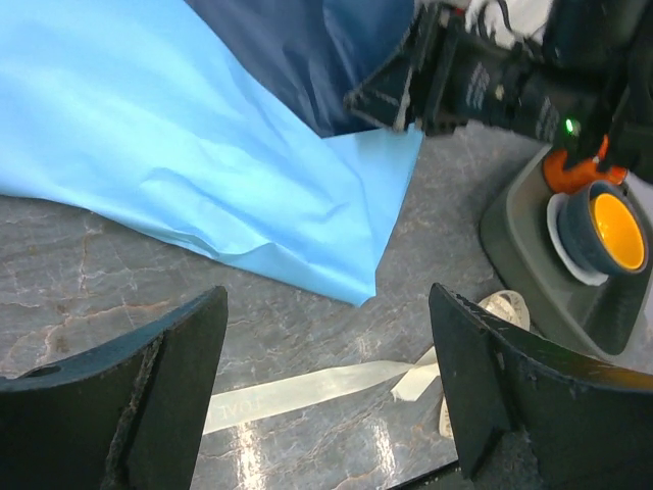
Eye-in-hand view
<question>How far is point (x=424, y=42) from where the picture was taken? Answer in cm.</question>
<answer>29 cm</answer>
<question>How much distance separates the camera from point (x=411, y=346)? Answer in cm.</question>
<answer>41 cm</answer>
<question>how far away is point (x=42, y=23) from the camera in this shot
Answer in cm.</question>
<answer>27 cm</answer>
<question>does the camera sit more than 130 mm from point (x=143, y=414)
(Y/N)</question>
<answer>N</answer>
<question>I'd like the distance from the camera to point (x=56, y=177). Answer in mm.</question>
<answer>264 mm</answer>
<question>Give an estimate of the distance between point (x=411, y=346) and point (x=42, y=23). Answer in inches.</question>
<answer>16 in</answer>
